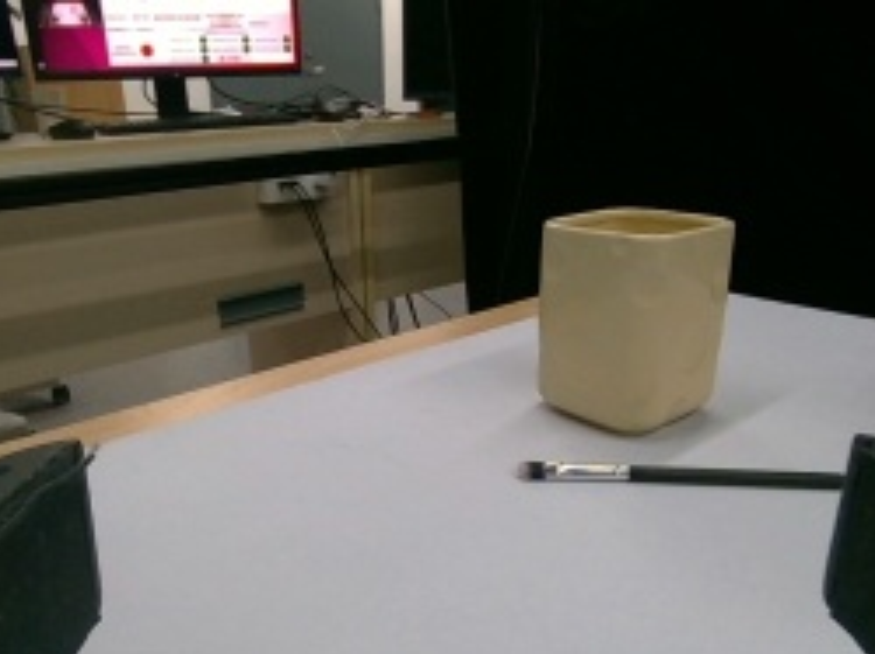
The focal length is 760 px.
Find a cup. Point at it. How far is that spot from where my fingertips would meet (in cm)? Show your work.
Where the fingertips would meet: pixel (444, 470), depth: about 11.4 cm
Cup: pixel (638, 260), depth: about 37.3 cm
Ahead = object depth - fingertip depth = 37.3 - 11.4 = 25.9 cm
Right of the fingertips: about 11.8 cm
Down from the fingertips: about -8.6 cm
Straight-line distance = sqrt(ahead^2 + right^2 + down^2) = sqrt(25.9^2 + 11.8^2 + (-8.6)^2) = 29.7 cm
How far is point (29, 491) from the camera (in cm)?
7.9
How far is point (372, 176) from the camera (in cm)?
174.1
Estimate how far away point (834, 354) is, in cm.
52.1
